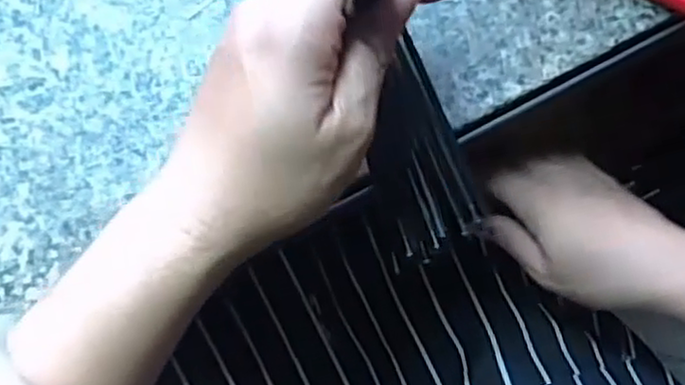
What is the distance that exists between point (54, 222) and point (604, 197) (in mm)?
273

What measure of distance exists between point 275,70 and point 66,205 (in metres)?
0.164

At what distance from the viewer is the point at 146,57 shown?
1.168 ft

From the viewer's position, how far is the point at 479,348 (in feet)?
1.456

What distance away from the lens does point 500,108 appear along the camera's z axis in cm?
33.7

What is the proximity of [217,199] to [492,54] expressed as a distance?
6.72 inches

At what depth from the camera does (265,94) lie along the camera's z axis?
22.8 centimetres

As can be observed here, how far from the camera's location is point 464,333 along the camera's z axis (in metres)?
0.450

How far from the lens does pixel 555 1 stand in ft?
1.124

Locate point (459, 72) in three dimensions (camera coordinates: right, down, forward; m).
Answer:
(0.059, -0.060, 0.341)

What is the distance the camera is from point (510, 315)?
1.494 ft

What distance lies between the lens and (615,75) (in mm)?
951

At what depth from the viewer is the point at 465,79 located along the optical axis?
1.116 feet

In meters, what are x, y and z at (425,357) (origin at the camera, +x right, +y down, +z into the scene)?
(0.056, 0.104, 0.465)

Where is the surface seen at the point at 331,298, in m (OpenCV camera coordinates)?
(-0.004, 0.073, 0.512)
